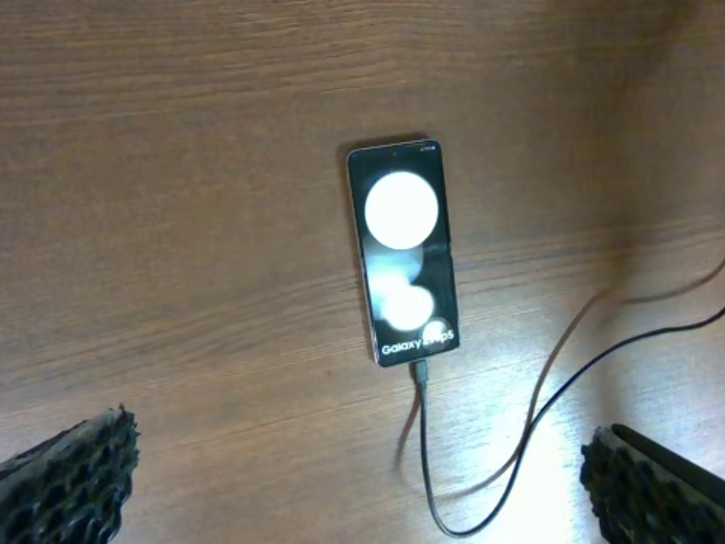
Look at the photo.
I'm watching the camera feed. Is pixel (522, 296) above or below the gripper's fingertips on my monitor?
above
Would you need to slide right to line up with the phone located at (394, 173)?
yes
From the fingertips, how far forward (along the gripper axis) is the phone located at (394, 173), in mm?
278
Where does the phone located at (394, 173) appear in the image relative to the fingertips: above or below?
above
